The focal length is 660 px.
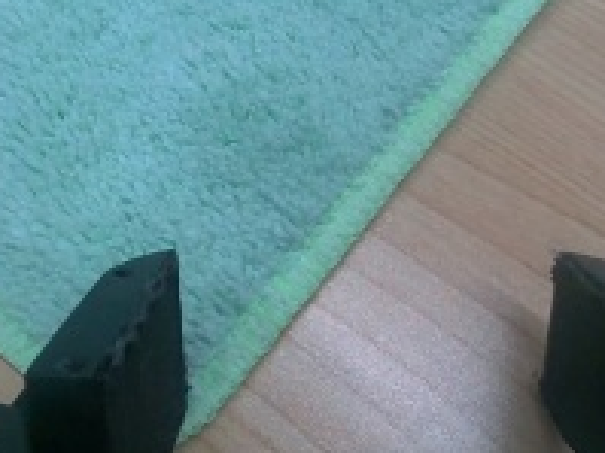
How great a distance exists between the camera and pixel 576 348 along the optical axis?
0.083m

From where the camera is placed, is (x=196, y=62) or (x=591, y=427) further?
(x=196, y=62)

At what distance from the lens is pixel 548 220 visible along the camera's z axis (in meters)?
0.119

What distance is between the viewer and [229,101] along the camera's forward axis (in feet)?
0.433

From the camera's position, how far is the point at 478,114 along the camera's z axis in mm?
130

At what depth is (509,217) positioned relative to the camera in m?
0.120

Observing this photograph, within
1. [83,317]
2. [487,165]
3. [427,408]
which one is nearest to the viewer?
[83,317]

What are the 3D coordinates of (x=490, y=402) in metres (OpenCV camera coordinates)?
(0.030, 0.028, 0.105)

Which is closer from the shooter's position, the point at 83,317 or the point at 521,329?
the point at 83,317

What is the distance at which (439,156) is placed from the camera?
0.126m

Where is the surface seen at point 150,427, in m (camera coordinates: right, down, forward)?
(-0.018, 0.023, 0.076)

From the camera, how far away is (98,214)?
122mm

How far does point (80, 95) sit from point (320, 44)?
50 mm

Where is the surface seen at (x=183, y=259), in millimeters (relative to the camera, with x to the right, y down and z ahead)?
(-21, 6, 117)

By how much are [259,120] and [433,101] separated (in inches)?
1.35

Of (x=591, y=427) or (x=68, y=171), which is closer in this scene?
(x=591, y=427)

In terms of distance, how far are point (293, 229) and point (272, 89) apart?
0.031 m

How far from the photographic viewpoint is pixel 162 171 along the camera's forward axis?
0.412 ft

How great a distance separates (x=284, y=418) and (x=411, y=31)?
83mm

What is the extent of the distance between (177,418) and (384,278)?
4.2 cm

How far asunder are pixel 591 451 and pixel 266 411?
0.049m

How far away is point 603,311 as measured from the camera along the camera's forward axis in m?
0.077

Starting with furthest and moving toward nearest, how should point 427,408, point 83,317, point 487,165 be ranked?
point 487,165
point 427,408
point 83,317
